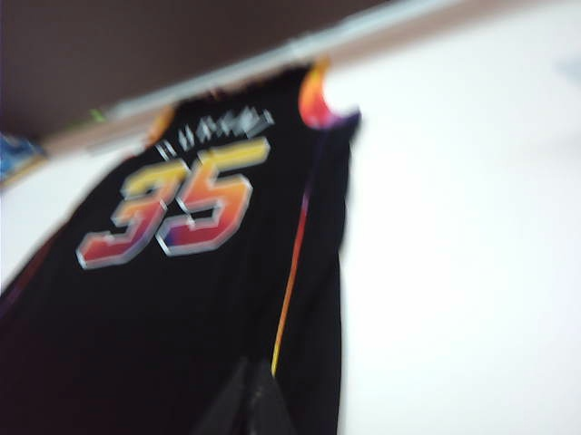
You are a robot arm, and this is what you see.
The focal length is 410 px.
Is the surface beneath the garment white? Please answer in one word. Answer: Yes
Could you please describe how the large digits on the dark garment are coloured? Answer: The digits fade from yellow through orange and red to purple, with a pale outline.
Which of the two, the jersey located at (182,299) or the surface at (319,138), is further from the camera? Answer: surface at (319,138)
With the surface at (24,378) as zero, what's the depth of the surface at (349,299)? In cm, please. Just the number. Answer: -6.8
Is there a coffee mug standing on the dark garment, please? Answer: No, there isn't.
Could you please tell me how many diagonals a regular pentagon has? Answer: A regular pentagon has five diagonals.
